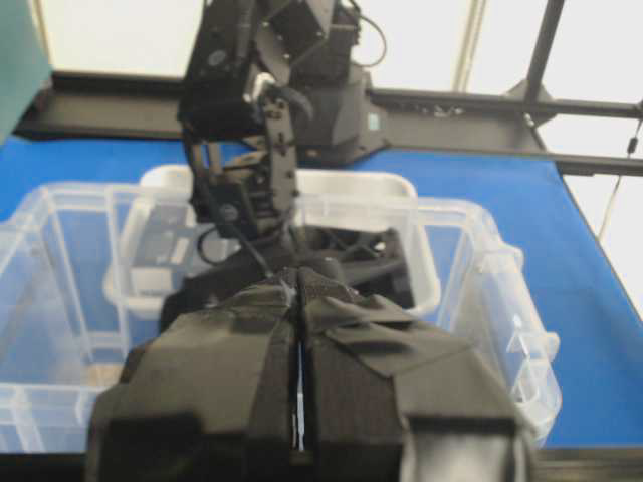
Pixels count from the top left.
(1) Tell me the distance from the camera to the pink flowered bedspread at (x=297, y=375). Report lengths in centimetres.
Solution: Not visible
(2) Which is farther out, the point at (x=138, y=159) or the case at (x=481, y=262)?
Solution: point at (x=138, y=159)
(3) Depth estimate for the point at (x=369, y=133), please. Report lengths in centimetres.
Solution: 81.3
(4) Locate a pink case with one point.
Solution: No pink case in view
